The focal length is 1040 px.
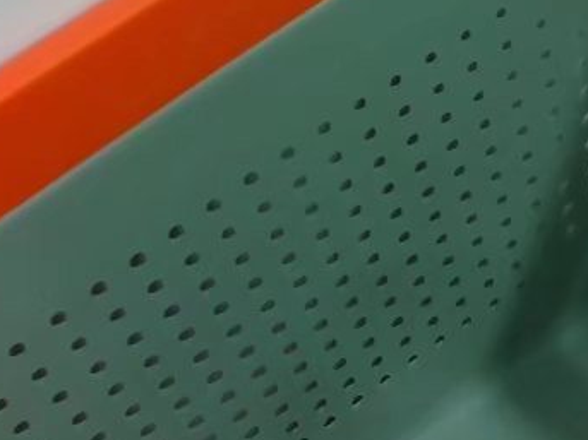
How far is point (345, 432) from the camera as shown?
1.015 feet

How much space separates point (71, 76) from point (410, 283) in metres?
0.127

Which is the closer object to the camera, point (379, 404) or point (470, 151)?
point (470, 151)

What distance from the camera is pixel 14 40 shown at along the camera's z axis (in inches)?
7.46

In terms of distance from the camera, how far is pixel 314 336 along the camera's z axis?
0.898 feet

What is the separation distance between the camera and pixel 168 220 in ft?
0.725

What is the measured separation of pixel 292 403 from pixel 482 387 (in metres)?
0.075

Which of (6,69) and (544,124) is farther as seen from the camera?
(544,124)

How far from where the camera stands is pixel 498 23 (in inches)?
9.49

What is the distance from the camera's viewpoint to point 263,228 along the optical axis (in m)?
0.239

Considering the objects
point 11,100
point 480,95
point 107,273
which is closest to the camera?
point 11,100

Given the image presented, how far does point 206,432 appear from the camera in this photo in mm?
271

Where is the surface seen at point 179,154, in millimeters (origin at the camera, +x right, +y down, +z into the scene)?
(-23, -13, 213)

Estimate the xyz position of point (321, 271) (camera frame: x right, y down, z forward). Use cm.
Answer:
(0.7, 1.3, 26.0)

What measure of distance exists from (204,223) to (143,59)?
0.149 feet

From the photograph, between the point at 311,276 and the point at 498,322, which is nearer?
the point at 311,276

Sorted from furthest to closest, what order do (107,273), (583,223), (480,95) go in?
(583,223), (480,95), (107,273)

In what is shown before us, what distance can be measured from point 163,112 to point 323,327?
0.302 feet

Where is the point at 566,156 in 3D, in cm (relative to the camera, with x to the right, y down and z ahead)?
(7.5, -1.8, 28.6)

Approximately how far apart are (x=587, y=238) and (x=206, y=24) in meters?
0.162

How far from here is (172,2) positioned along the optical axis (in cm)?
19.3

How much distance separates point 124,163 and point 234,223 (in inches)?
1.39

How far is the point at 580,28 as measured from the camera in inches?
10.11
